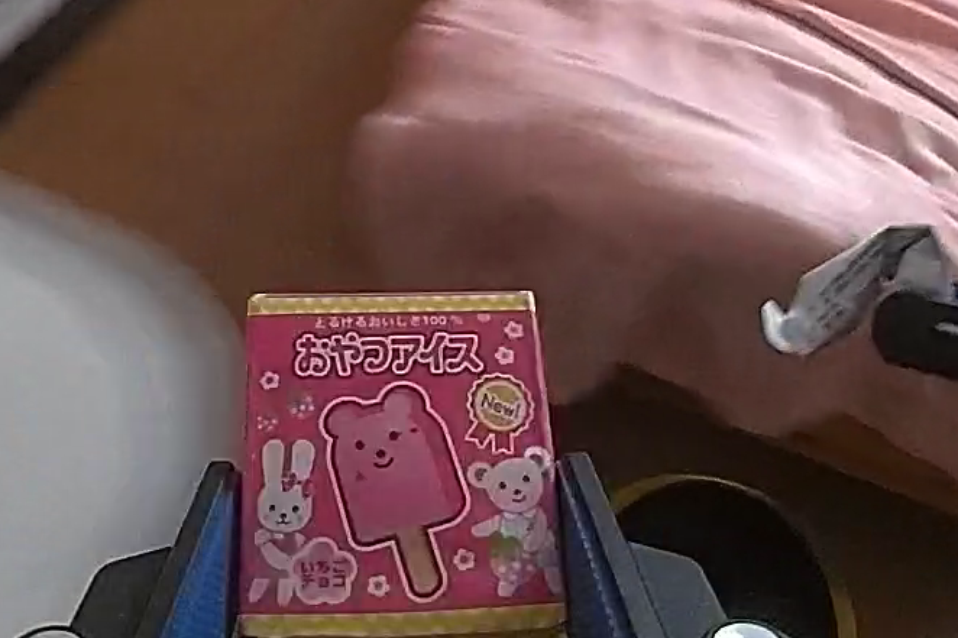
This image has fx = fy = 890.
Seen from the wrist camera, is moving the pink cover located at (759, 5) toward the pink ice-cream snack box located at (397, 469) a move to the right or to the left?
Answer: Left.
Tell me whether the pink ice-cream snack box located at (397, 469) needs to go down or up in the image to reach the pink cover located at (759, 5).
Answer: Up.
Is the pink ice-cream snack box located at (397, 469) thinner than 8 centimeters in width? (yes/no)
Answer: Yes.
